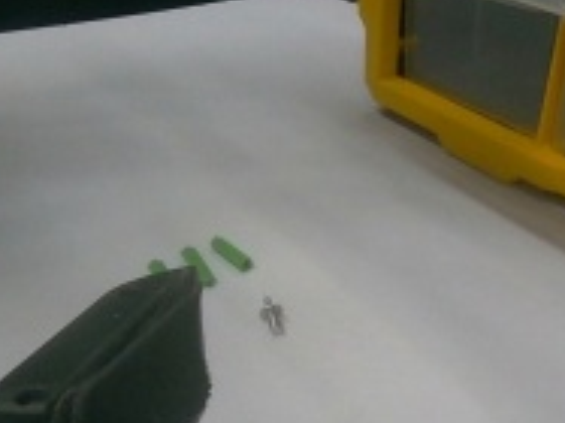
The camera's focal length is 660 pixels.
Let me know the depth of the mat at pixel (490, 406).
Around 21.9 centimeters.

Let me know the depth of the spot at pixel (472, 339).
Around 24.8 centimeters.

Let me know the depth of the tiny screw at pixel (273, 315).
Around 26.8 centimeters.

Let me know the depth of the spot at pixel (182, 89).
Around 47.4 centimeters.

